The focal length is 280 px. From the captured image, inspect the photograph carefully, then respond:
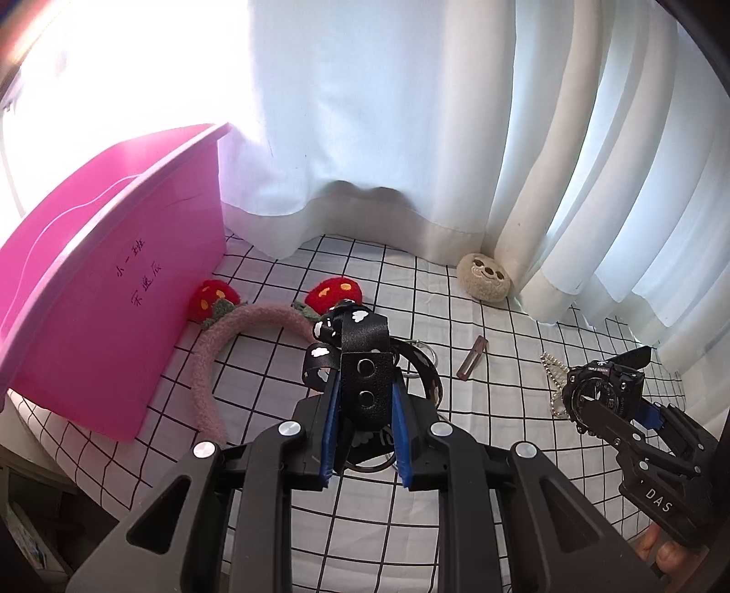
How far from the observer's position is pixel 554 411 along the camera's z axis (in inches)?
10.33

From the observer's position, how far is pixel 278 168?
280 mm

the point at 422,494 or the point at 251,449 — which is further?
the point at 422,494

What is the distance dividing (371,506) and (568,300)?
34.5cm

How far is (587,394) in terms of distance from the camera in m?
0.139

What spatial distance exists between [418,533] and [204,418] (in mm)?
214

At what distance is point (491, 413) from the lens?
10.33 inches

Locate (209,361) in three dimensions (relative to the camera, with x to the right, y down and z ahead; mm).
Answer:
(-155, 56, 243)

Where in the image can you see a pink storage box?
(114, 292)

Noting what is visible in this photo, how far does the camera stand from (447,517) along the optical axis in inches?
1.82

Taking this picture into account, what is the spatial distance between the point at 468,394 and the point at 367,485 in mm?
141

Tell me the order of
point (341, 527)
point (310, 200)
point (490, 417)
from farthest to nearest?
point (310, 200) → point (490, 417) → point (341, 527)

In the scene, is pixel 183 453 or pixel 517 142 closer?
pixel 183 453

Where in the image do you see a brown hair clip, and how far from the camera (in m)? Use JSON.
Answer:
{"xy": [472, 363], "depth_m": 0.296}

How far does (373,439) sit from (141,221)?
0.227 metres

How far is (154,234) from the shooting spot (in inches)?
7.33

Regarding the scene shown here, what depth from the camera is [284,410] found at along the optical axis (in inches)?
9.59

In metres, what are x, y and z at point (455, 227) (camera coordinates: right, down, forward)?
(0.114, -0.099, 0.336)

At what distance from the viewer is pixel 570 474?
0.213m
